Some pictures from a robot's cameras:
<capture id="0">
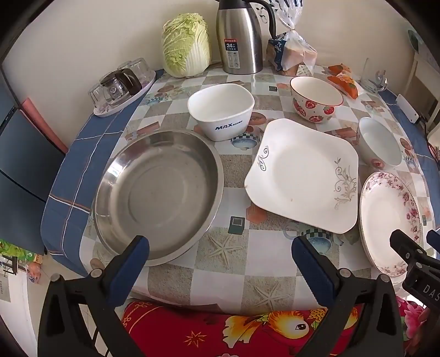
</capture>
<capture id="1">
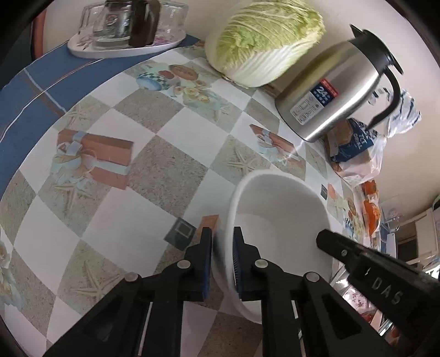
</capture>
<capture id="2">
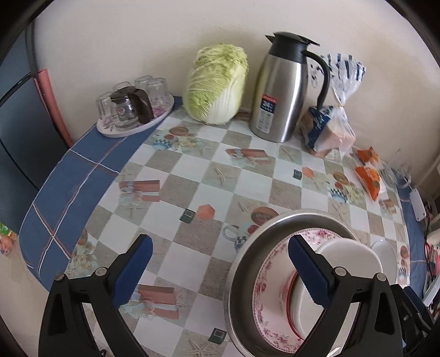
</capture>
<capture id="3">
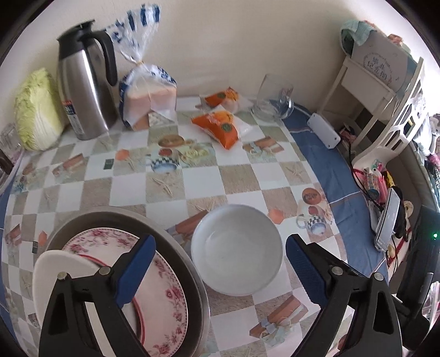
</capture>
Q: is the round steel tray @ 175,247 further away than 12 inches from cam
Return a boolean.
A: false
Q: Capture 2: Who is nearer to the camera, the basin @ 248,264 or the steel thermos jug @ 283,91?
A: the basin
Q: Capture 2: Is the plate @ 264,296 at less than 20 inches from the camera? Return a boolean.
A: true
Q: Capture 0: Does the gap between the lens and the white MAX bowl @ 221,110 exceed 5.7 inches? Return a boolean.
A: true
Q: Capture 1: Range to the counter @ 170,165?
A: about 6.1 inches
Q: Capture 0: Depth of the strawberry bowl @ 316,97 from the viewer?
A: about 11.6 inches
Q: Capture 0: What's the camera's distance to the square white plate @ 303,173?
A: about 9.4 inches
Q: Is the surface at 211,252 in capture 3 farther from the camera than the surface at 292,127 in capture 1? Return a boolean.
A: false
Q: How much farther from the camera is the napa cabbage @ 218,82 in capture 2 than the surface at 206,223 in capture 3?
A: 4.1 inches
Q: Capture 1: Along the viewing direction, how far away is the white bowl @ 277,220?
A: about 6.4 inches
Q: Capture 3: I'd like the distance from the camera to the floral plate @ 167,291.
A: about 6.5 inches
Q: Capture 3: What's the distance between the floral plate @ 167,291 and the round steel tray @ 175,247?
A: about 2.3 inches
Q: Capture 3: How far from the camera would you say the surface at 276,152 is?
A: about 14.3 inches
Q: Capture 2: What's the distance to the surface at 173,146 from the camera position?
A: about 15.0 inches
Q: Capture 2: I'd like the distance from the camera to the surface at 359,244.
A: about 4.8 inches
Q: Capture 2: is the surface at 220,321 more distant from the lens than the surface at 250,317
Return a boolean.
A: true
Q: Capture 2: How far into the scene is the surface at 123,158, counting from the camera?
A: about 13.9 inches
